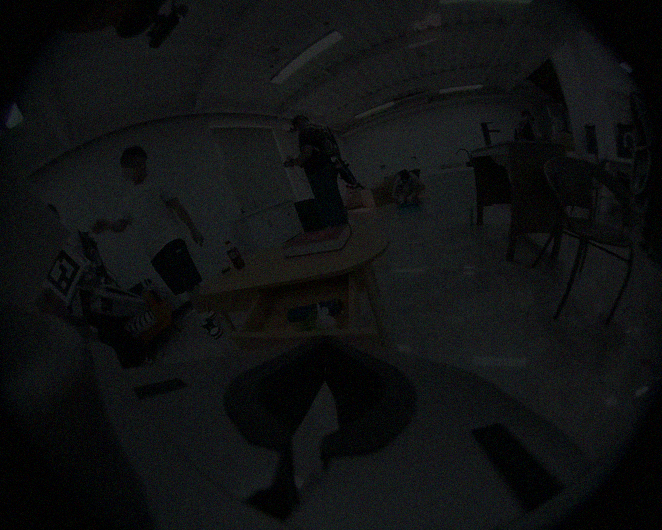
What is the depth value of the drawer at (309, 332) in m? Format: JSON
{"result_m": 0.33}
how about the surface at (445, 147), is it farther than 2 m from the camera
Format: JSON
{"result": true}
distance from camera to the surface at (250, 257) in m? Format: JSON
{"result_m": 0.95}
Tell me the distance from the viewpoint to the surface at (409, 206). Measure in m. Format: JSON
{"result_m": 2.71}
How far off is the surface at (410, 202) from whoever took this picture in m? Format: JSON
{"result_m": 2.90}
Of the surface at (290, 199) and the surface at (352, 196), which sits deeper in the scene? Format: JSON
{"result": "surface at (352, 196)"}
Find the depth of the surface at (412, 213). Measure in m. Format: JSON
{"result_m": 2.35}
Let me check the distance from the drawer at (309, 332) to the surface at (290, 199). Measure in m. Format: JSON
{"result_m": 2.65}
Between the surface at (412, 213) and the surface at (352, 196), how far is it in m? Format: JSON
{"result_m": 2.25}
